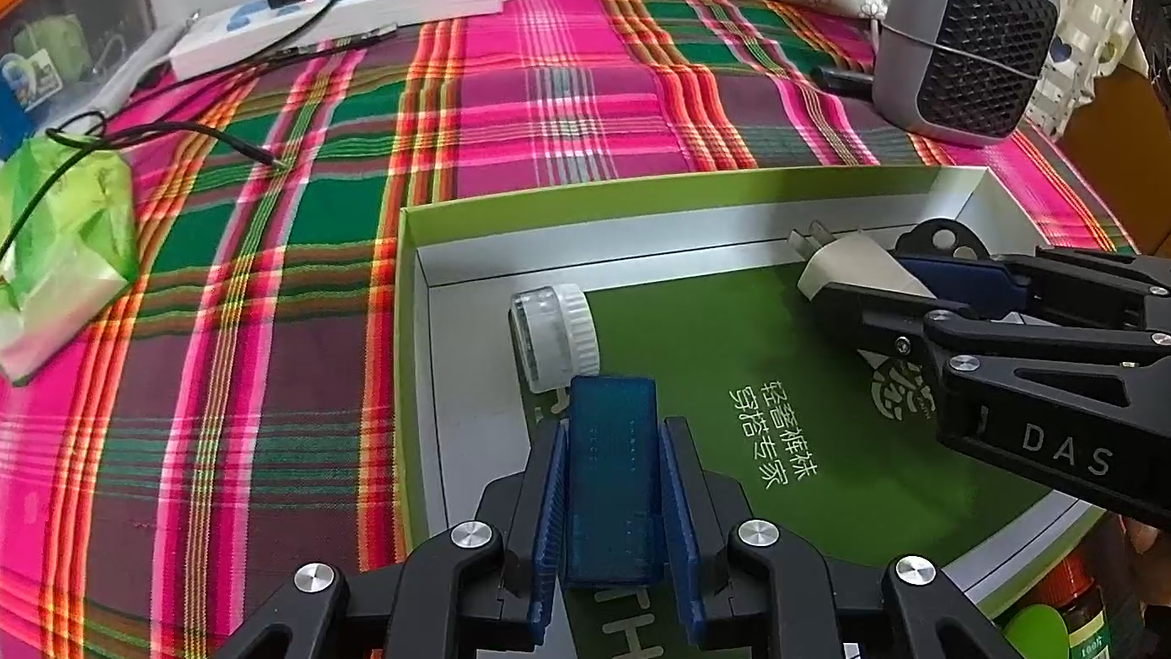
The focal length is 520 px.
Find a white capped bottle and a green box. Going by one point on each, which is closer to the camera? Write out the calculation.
White capped bottle: pixel (554, 332), depth ≈ 12.6 cm
Green box: pixel (575, 212), depth ≈ 15.2 cm
Compare the depths: 12.6 < 15.2
Closer: white capped bottle
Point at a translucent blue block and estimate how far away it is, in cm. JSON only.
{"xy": [613, 478], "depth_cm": 11.2}
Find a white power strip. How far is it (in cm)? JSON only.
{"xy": [339, 13], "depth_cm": 27.0}
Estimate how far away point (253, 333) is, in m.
0.146
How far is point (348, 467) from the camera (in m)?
0.125
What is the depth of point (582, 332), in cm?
12.7
